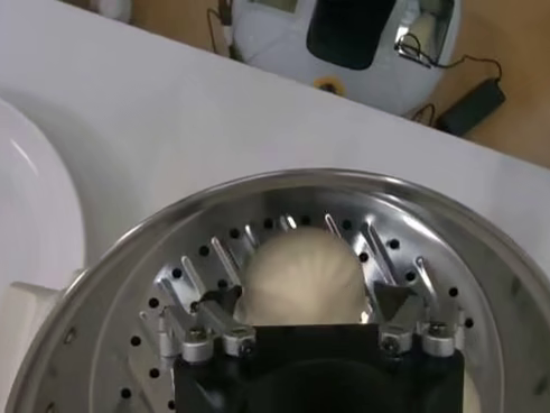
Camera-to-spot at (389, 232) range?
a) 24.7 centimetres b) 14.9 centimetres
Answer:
a)
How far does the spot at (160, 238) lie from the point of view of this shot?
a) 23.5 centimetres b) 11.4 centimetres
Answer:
a)
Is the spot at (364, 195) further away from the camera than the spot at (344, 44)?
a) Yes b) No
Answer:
b)
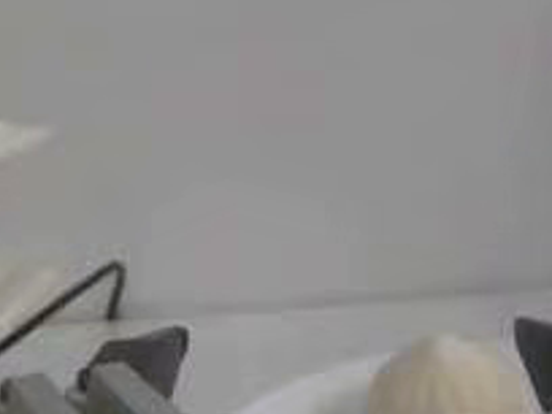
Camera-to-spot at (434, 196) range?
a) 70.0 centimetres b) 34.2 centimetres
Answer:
a)
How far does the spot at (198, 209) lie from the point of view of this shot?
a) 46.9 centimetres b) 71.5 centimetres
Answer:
b)
